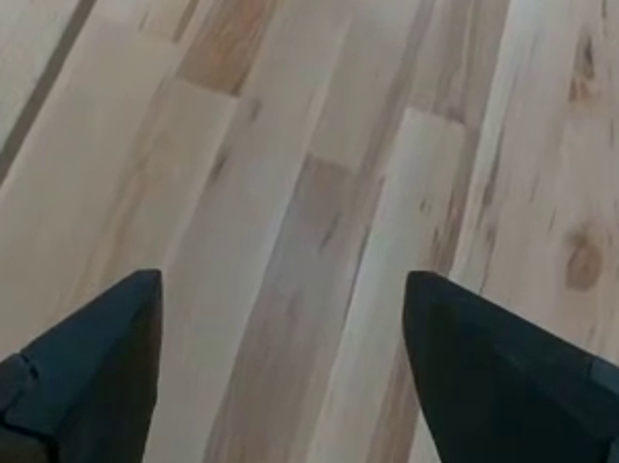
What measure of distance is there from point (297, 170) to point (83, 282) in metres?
0.123

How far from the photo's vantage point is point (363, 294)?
33.7 cm

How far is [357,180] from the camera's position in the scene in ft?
1.177

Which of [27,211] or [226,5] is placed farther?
[226,5]

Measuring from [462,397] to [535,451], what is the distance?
0.60 inches

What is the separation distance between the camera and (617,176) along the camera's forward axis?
0.387 m

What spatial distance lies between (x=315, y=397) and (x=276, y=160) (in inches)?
4.81

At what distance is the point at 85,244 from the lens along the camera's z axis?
32.0 centimetres

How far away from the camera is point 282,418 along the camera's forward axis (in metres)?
0.309

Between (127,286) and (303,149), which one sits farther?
(303,149)

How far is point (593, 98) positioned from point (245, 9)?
209mm

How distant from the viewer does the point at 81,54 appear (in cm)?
35.6

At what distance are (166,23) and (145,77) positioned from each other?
38 mm

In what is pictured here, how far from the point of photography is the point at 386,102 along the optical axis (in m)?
0.379

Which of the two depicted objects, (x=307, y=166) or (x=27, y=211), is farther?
(x=307, y=166)

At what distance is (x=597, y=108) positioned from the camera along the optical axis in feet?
1.318

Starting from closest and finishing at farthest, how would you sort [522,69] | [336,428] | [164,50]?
[336,428]
[164,50]
[522,69]

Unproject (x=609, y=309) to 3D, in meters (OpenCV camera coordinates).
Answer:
(0.149, 0.038, 0.358)

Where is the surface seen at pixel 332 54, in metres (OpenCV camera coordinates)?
(0.012, -0.102, 0.384)

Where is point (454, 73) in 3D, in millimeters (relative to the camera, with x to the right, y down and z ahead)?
(82, -92, 393)

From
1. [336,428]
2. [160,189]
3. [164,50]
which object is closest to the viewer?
[336,428]

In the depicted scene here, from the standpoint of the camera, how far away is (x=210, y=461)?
29.7 cm

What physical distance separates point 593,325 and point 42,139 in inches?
11.60
